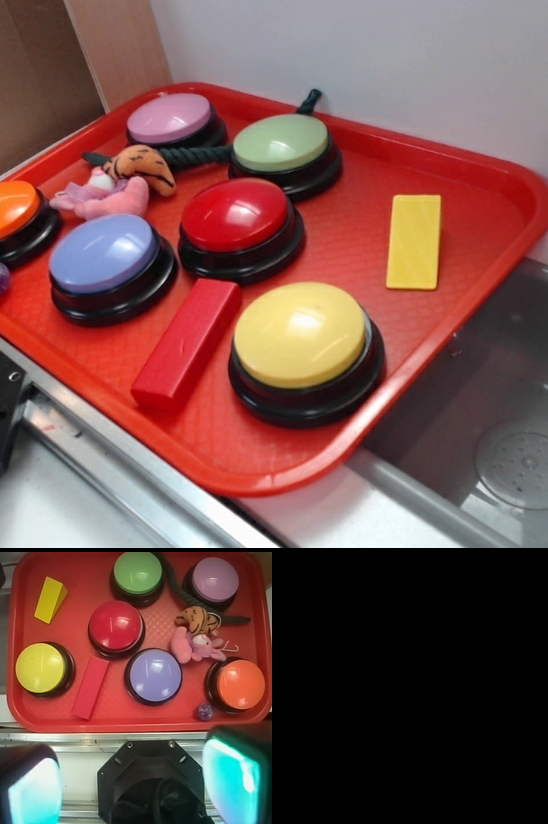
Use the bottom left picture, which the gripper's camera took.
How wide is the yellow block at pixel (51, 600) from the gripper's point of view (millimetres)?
~34 mm.
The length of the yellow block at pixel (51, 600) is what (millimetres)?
~65 mm.
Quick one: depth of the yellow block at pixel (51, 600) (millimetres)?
~289 mm.
